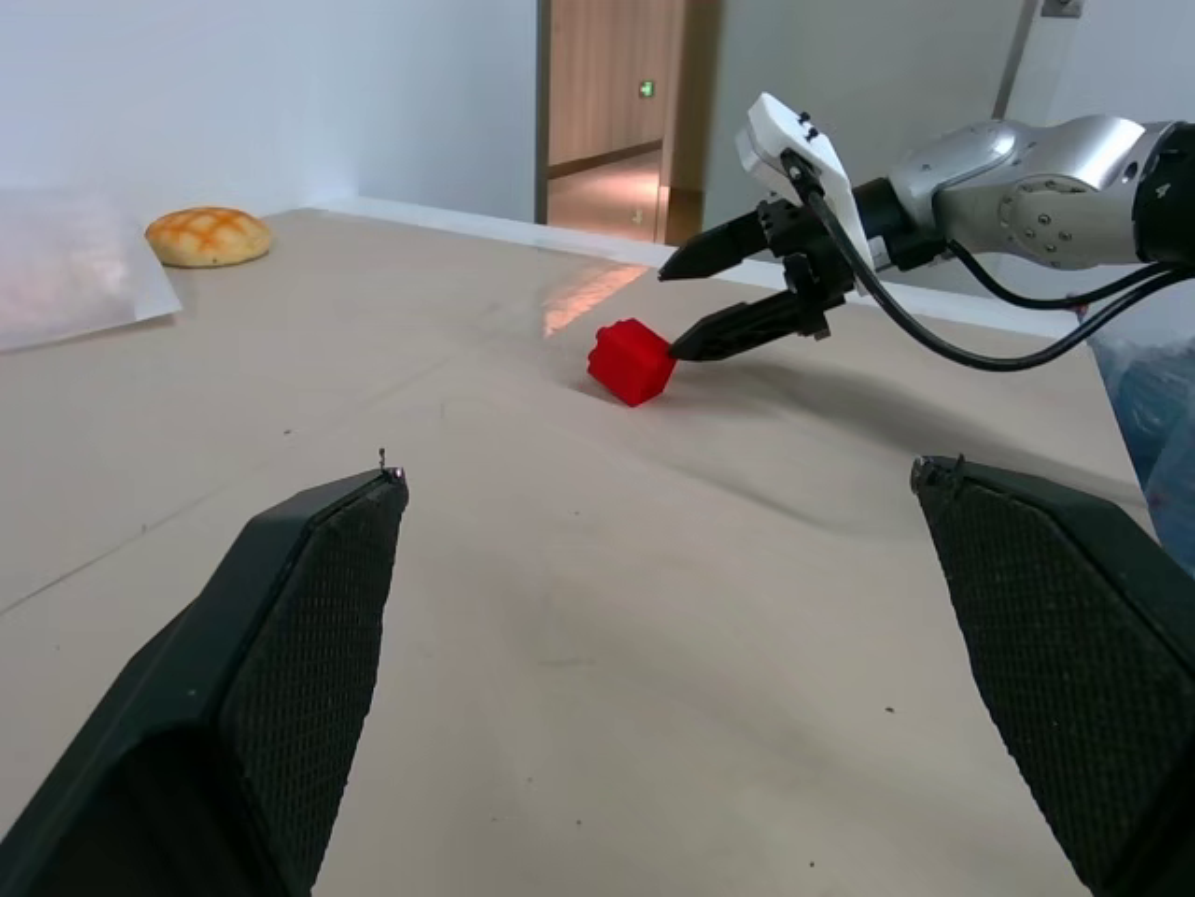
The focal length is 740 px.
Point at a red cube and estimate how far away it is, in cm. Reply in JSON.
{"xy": [633, 361], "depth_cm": 41.3}
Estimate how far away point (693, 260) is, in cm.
43.3
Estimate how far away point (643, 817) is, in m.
0.195
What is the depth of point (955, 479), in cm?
9.3
